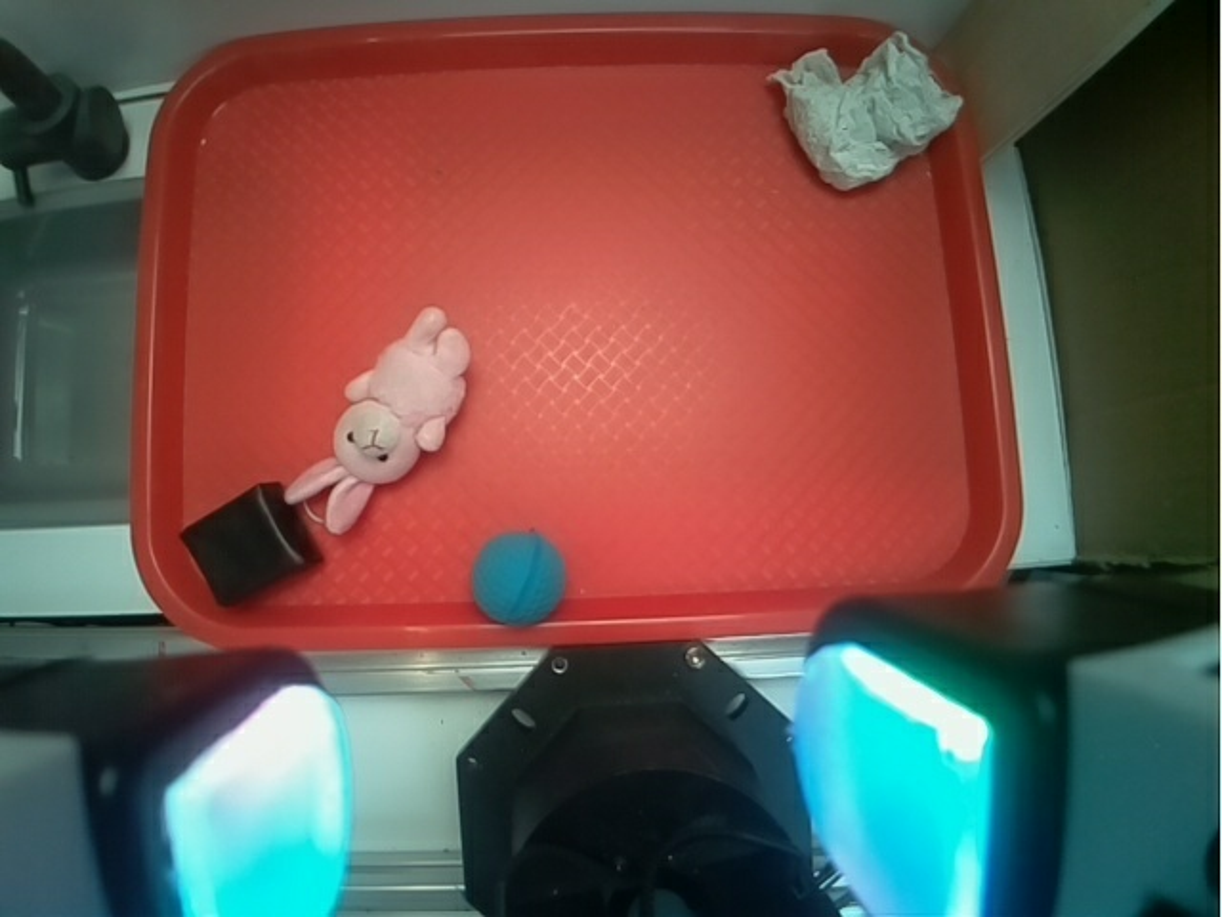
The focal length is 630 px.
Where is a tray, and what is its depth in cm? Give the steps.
Pixel: (575, 37)
Edge pixels: (138, 338), (999, 324)
Size in the image = sqrt((999 - 138)^2 + (338 - 324)^2) = 861 px
Actual size: about 41.7 cm
Depth = focal length * actual size / size in the image = 630 * 41.7 / 861 = 30.5 cm
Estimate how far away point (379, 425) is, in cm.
26.2
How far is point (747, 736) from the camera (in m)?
0.267
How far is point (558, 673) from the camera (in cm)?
27.5
